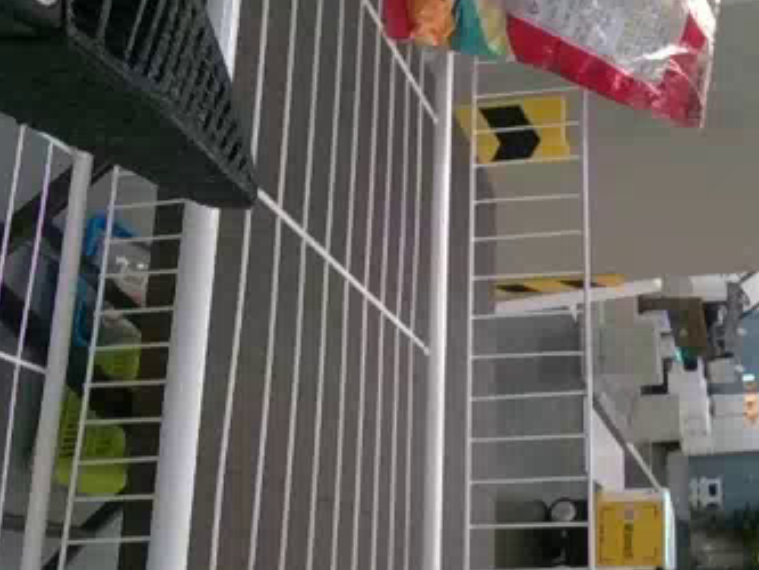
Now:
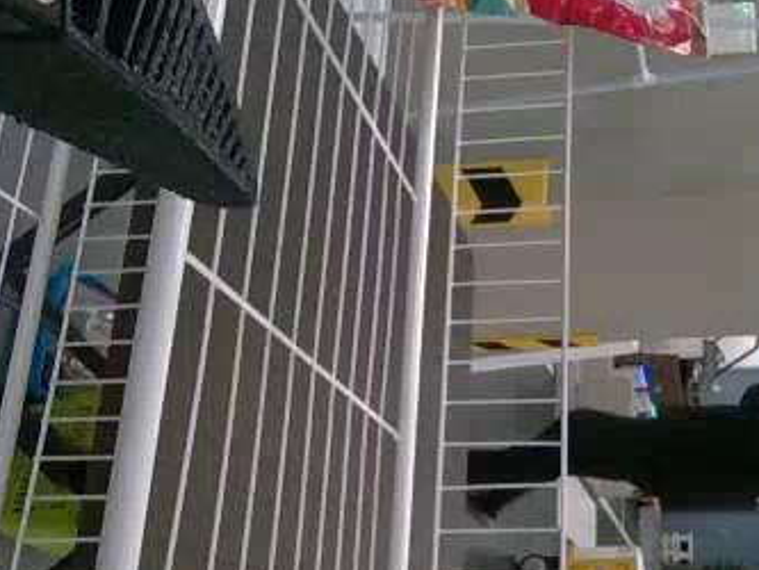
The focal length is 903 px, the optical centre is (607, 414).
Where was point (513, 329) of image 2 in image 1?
[535, 275]
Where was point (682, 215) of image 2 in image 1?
[701, 148]
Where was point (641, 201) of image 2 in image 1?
[660, 135]
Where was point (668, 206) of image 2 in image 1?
[687, 139]
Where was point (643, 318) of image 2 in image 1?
[665, 255]
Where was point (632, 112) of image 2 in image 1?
hidden
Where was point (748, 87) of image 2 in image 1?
out of view
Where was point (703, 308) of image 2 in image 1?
[725, 244]
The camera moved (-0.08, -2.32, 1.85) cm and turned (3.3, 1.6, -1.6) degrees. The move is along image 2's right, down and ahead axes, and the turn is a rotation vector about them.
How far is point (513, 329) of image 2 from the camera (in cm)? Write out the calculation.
In image 1: (535, 275)
Lens distortion: small
Corrected for the turn = (535, 275) rotated by (-3.3, -1.6, 1.6) degrees = (513, 325)
Shift in y = 325 - 329 = -4 px, too small to triangulate
Depth ≈ 242.2 cm
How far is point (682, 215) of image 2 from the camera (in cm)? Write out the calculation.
In image 1: (701, 148)
Lens distortion: small
Corrected for the turn = (701, 148) rotated by (-3.3, -1.6, 1.6) degrees = (681, 207)
Shift in y = 207 - 215 = -8 px, too small to triangulate
Depth ≈ 185.4 cm
